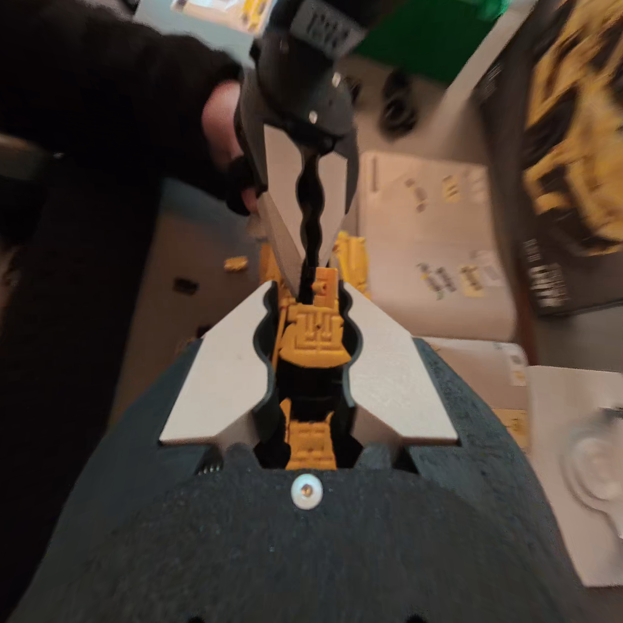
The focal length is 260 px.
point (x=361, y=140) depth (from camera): 38.2 cm
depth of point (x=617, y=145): 26.2 cm
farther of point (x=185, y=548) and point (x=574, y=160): Point (x=574, y=160)
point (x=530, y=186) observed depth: 34.5 cm
